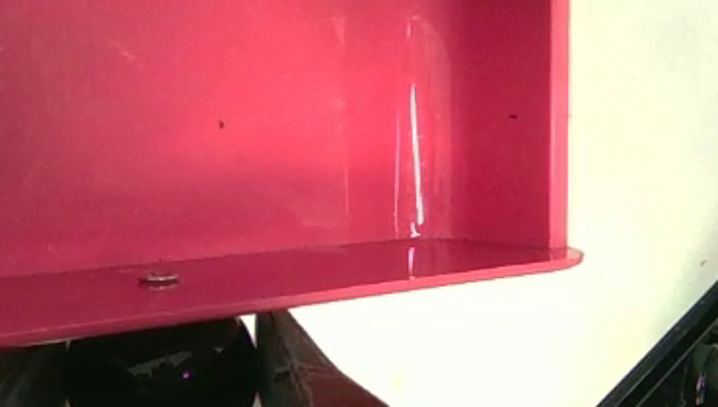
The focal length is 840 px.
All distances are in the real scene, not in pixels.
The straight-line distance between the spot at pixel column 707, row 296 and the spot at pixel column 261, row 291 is 47.7 cm.
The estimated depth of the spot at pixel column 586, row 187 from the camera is 46.4 cm.
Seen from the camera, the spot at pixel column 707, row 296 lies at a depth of 54.7 cm.
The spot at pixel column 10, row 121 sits 13.0 cm from the camera.
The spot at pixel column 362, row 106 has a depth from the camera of 17.8 cm.
